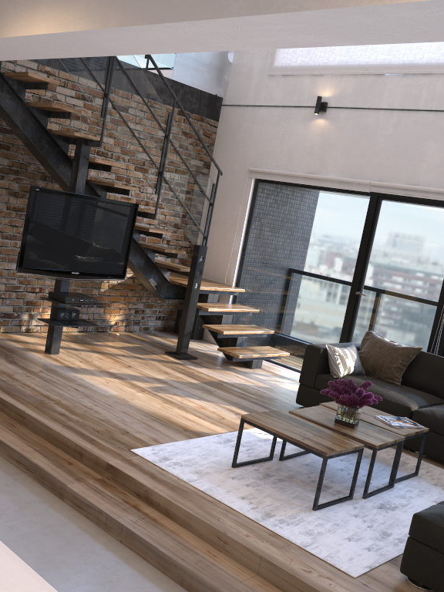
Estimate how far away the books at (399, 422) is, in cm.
476.5
